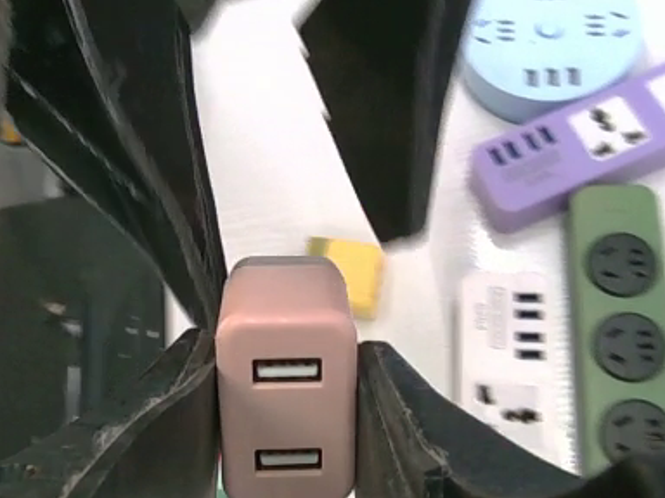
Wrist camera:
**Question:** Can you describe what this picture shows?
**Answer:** A dark gripper holds a small pink block with USB-style ports above a pale surface where several colourful power strips and a small yellow object are laid out.

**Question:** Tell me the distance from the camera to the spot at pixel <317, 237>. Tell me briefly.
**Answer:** 408 mm, roughly.

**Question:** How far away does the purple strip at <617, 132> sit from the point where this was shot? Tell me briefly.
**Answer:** Its depth is about 395 mm.

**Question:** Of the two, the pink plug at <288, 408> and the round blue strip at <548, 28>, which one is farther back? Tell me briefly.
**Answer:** The round blue strip is deeper.

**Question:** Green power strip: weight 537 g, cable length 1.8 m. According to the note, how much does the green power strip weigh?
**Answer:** The green power strip weighs 537 g.

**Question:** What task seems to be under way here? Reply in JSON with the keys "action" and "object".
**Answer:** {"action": "picking up or moving", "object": "pink block with two USB-style ports"}

